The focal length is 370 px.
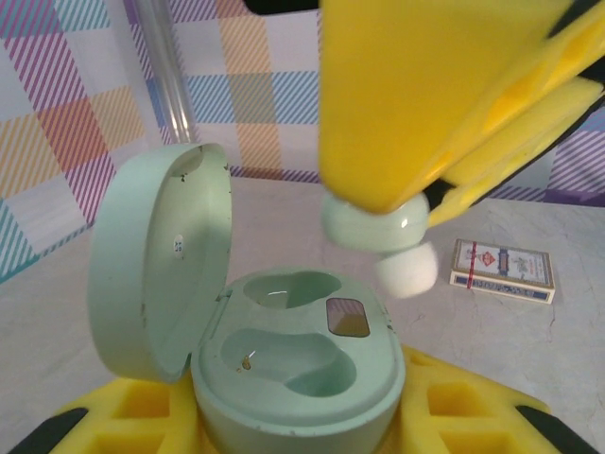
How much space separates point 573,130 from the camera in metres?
0.096

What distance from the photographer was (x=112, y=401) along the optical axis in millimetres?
63

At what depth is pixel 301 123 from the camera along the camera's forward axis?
0.658 m

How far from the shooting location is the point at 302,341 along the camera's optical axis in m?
0.068

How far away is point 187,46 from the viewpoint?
664 millimetres

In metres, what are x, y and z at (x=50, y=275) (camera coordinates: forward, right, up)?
(0.453, -0.304, -0.058)

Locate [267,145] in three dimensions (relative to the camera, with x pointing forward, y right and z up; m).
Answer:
(0.707, -0.055, 0.158)

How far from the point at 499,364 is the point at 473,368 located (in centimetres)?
2.2

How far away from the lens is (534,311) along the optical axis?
33.3cm

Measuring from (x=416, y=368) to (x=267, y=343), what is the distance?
29mm

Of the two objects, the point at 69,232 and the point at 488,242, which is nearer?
the point at 488,242

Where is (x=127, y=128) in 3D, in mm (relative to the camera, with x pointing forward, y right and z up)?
(639, -294, 173)

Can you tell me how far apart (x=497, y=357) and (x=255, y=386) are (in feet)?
0.988

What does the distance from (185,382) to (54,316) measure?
40.2cm

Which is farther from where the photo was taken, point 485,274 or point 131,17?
point 131,17

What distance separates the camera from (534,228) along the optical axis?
444 millimetres

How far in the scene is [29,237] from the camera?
0.505 meters

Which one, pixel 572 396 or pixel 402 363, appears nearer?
pixel 402 363

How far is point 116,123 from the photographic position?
24.37 inches

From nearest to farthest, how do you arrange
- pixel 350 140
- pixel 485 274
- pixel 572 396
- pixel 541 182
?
pixel 350 140, pixel 572 396, pixel 485 274, pixel 541 182

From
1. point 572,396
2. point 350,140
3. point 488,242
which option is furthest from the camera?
point 488,242

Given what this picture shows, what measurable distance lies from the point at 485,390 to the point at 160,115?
751 millimetres

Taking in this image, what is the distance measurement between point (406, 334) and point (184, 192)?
29.2 centimetres
